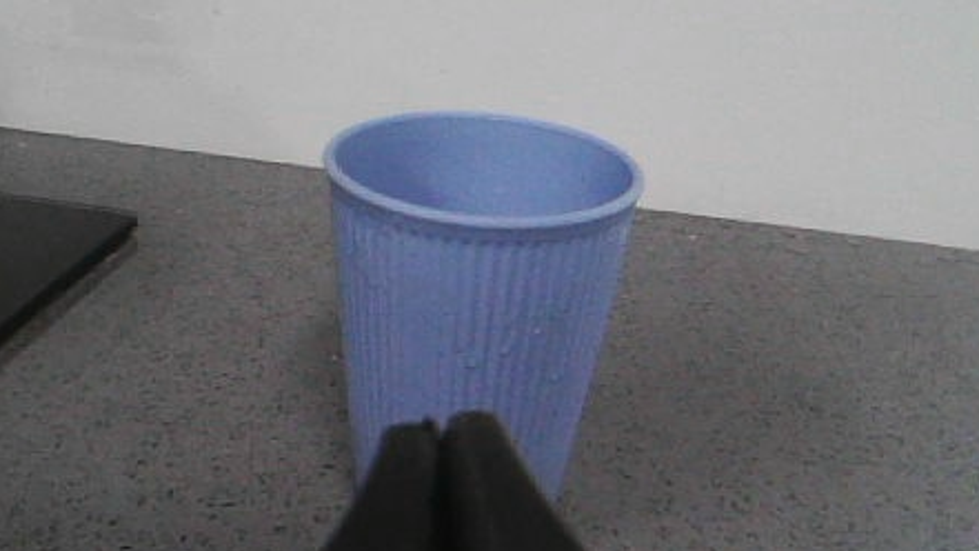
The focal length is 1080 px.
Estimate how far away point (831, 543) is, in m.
0.314
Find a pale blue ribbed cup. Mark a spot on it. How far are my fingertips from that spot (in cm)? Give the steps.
Where the fingertips would meet: pixel (454, 498), depth ≈ 11.7 cm
Pale blue ribbed cup: pixel (482, 281), depth ≈ 24.6 cm
Ahead = object depth − fingertip depth = 24.6 − 11.7 = 12.9 cm
Right of the fingertips ≈ 0.7 cm
Down from the fingertips ≈ -1.4 cm
Straight-line distance = √(ahead² + right² + down²) = √(12.9² + 0.7² + (-1.4)²) = 13.0 cm
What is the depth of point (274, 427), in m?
0.348
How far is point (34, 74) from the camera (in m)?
0.593
